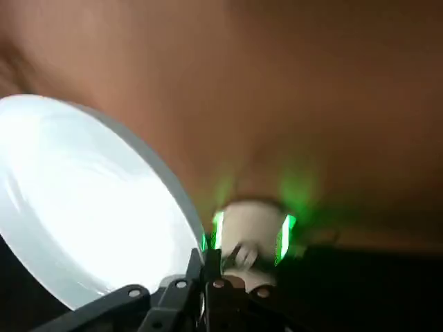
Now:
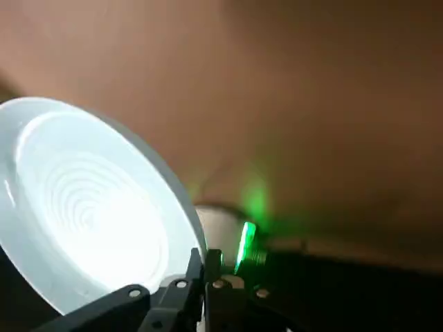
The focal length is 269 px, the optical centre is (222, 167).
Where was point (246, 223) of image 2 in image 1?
[288, 216]
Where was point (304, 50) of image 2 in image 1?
[412, 18]
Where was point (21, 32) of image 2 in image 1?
[99, 9]
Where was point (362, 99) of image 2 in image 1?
out of view
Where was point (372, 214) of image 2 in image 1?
[422, 195]
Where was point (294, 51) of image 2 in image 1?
[401, 20]
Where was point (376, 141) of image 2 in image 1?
out of view
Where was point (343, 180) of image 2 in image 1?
[404, 159]
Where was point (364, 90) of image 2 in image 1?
out of view
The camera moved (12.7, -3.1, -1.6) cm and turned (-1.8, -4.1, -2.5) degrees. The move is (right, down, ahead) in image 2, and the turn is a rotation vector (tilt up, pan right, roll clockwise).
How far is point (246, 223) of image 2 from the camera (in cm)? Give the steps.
Same point in image 1: (288, 216)
Lens distortion: small
With the camera's turn undone = (288, 216) rotated by (1.8, 4.1, 2.5) degrees = (306, 212)
Shift in x = 306 - 246 = 60 px
Pixels from centre = 306 - 222 = 84 px
Depth = (focal length * move right - pixels from centre * move ahead) / shift = (269 * 12.7 - 84 * (-1.6)) / 60 = (3416.3 - (-134.4)) / 60 = 3550.7 / 60 = 59.2 cm
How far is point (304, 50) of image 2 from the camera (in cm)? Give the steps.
Same point in image 1: (412, 18)
Lens distortion: small
With the camera's turn undone = (412, 18) rotated by (1.8, 4.1, 2.5) degrees = (454, 7)
Shift in x = 454 - 304 = 150 px
Pixels from centre = 454 - 222 = 232 px
Depth = (focal length * move right - pixels from centre * move ahead) / shift = (269 * 12.7 - 232 * (-1.6)) / 150 = (3416.3 - (-371.2)) / 150 = 3787.5 / 150 = 25.2 cm
